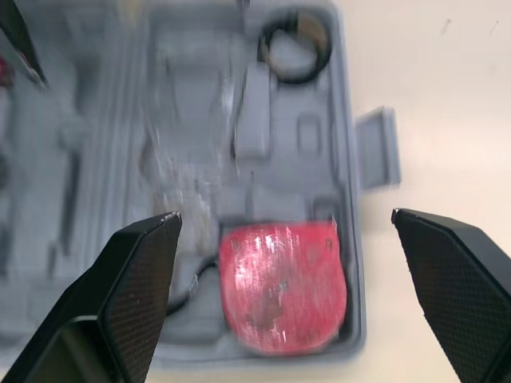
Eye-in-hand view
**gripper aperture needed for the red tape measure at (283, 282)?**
around 59 mm

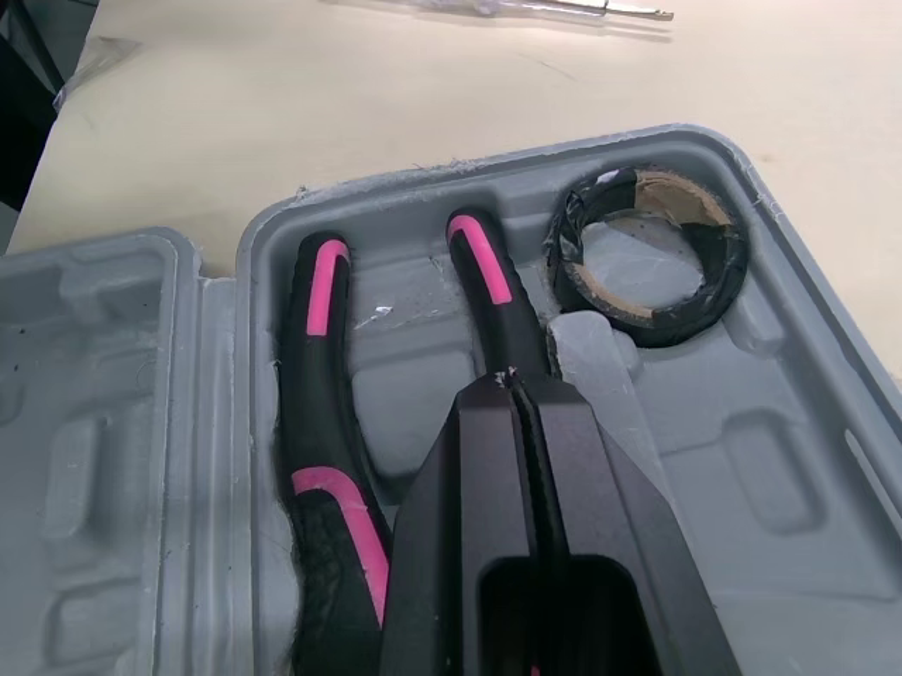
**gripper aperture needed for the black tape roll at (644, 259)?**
around 44 mm

